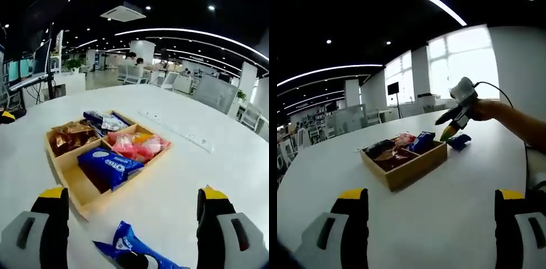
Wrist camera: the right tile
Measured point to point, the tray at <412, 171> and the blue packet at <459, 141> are 20.2cm apart.
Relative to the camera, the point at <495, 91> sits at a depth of 173.6cm.
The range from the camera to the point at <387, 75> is 427.7cm.
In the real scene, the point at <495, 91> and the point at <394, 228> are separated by 248.9cm, point to point.
